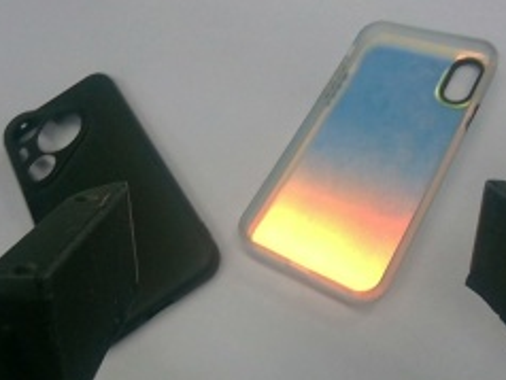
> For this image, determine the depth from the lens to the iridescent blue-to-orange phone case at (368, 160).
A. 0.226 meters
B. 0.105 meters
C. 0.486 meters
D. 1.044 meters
A. 0.226 meters
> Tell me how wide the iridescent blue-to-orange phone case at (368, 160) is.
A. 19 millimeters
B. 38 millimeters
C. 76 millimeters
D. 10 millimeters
C. 76 millimeters
